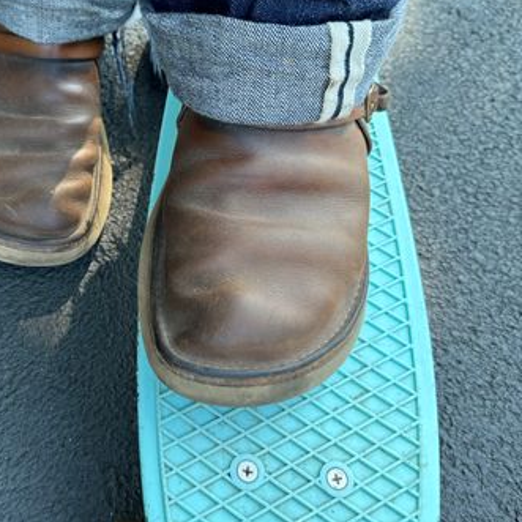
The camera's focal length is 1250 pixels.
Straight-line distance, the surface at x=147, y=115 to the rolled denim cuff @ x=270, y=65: 10.2 inches.
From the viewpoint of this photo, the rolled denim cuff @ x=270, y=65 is 24.8 inches away.
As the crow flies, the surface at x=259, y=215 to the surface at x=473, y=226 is 9.2 inches.
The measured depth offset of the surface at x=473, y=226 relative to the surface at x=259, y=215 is 6.6 inches.
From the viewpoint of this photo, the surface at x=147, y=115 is 34.7 inches away.
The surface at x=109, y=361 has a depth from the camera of 30.5 inches.
